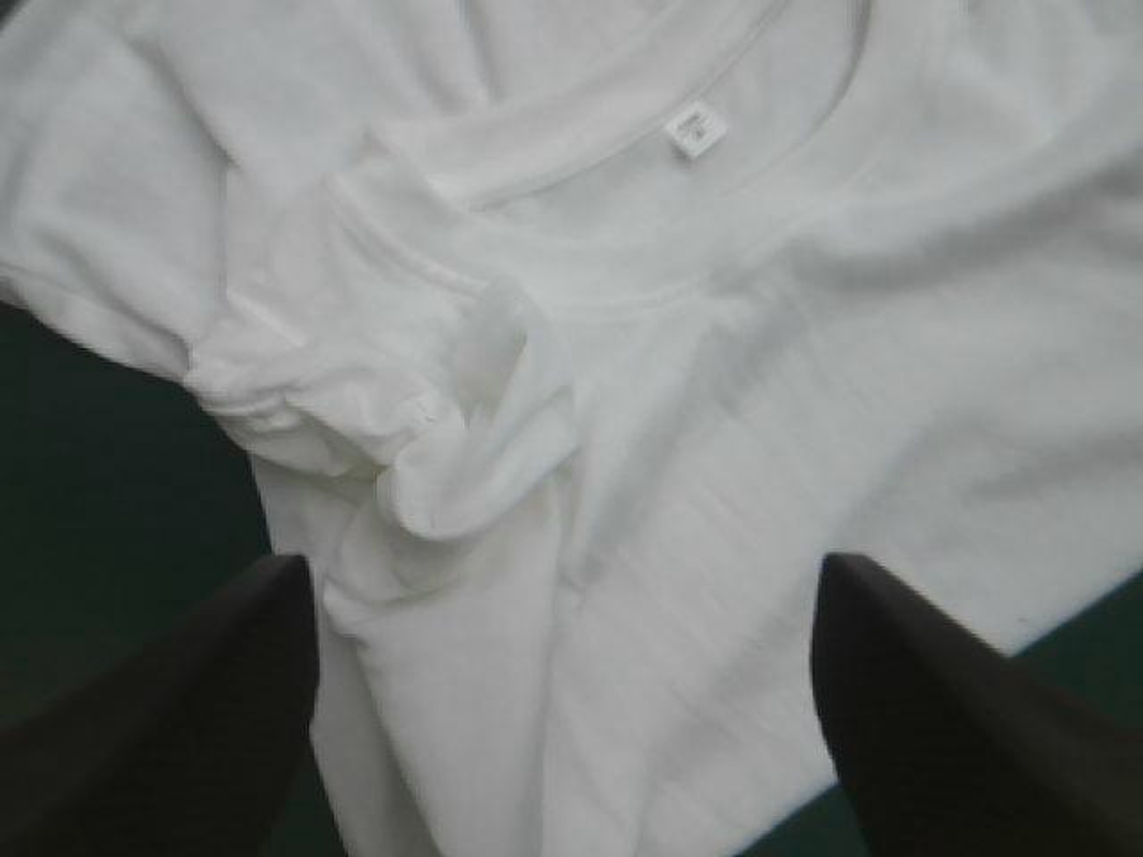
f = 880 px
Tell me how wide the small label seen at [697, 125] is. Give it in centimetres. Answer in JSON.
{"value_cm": 1.5}
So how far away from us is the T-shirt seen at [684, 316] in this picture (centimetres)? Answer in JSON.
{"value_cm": 26.8}
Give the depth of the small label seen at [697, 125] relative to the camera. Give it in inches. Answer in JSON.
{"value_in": 10.6}
